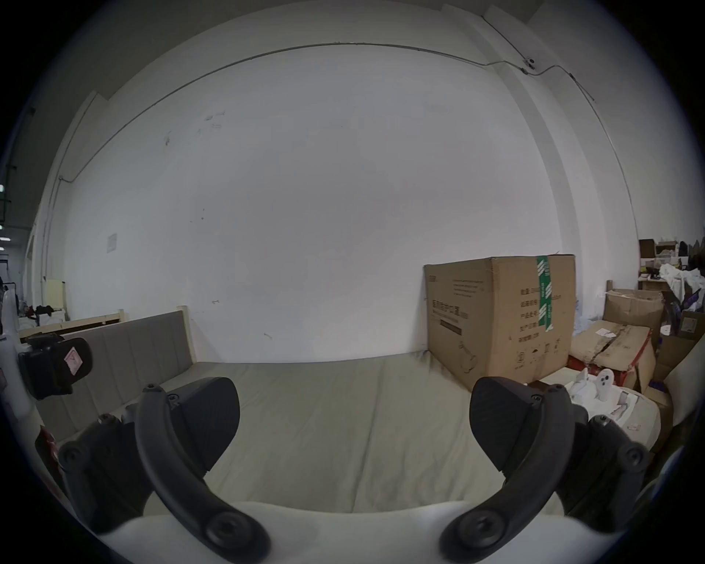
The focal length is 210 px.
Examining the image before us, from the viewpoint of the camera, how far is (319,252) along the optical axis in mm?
1121

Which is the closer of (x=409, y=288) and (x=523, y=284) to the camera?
(x=523, y=284)

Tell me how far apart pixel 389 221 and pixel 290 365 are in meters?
0.97

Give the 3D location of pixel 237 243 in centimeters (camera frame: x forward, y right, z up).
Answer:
(110.3, -67.8, 22.6)

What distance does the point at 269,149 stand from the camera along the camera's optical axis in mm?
1097

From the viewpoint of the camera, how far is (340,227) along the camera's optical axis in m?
1.12

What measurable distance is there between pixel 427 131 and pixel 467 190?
48.2cm

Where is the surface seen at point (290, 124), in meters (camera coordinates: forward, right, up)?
(1.097, -0.415, 1.054)

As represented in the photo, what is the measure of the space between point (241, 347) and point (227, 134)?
4.863ft

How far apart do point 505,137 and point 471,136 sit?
0.38 metres

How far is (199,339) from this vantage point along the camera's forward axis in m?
1.09

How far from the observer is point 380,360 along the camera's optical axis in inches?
41.73

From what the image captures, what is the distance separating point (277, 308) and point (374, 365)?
2.014 ft

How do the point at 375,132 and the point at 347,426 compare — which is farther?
the point at 375,132

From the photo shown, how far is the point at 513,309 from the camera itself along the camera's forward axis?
1.778ft

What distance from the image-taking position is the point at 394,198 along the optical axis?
1122 mm

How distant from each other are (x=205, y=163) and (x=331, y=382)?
161.0cm

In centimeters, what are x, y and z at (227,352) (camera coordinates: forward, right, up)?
(110.5, -77.6, -43.7)

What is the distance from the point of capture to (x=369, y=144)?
43.69 inches

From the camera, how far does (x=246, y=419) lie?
0.56 m
